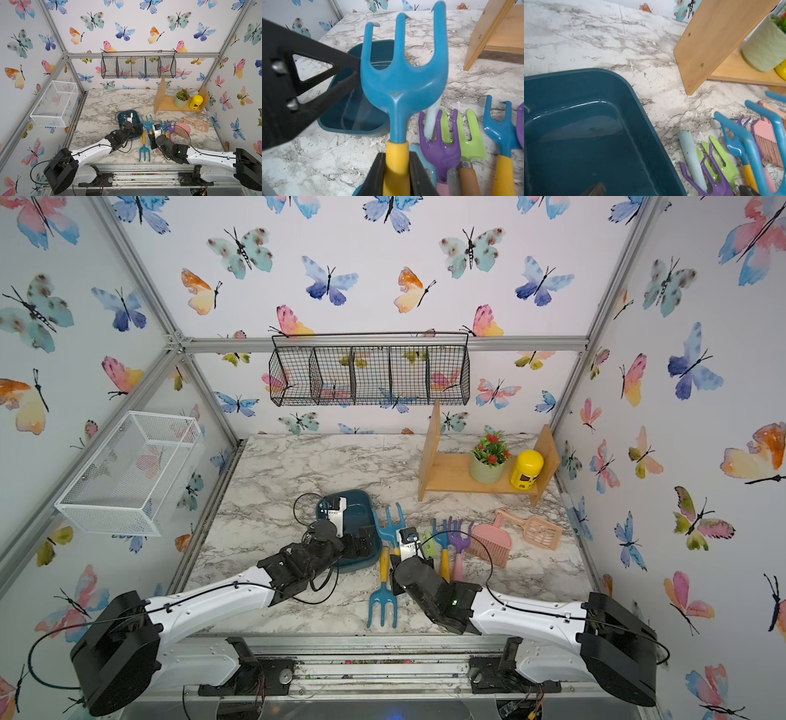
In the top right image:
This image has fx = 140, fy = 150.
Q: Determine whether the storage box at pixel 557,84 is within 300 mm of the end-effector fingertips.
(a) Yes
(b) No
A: (a) Yes
